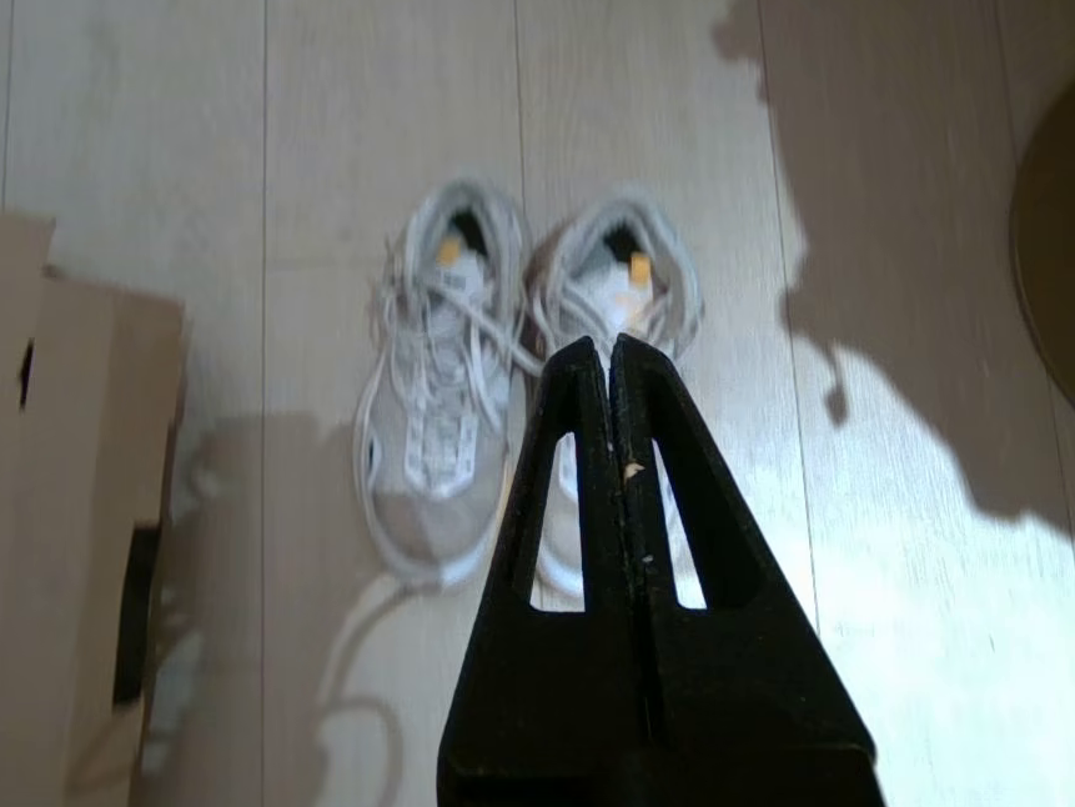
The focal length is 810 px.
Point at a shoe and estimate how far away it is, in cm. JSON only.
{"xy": [432, 407], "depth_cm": 54.8}
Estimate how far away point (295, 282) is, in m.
0.626
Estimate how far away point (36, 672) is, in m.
0.470
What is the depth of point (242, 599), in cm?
59.0
